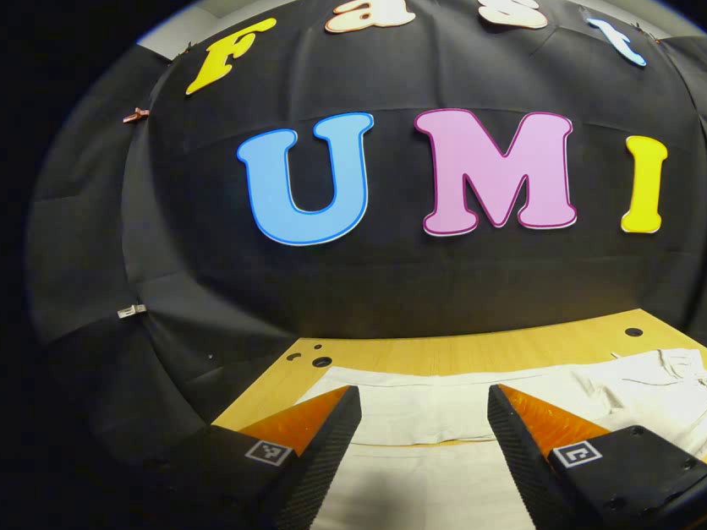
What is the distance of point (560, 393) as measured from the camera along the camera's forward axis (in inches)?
13.43

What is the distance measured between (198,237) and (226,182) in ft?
0.716

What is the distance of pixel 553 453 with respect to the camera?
5.2cm

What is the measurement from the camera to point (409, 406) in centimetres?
44.5

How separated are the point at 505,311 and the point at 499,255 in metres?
0.183

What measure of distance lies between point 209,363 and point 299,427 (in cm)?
90.3

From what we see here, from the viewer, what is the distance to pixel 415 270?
610 mm

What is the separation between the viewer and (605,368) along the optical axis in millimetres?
343

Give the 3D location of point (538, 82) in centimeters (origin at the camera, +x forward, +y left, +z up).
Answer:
(37.1, -37.1, 48.8)

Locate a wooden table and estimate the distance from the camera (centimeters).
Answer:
[478,347], 60.7 centimeters

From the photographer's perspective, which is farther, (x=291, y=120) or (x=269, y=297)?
(x=269, y=297)

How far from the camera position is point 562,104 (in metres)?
0.369

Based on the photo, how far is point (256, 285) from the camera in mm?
745

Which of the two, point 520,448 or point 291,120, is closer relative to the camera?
point 520,448

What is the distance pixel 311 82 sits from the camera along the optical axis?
51.0cm

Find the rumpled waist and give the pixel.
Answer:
(672, 381)

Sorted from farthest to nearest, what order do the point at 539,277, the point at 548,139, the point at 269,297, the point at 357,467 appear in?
the point at 269,297, the point at 539,277, the point at 548,139, the point at 357,467

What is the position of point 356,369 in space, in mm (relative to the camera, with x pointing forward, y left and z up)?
(629, 5, -292)

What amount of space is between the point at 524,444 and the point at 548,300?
0.650 m
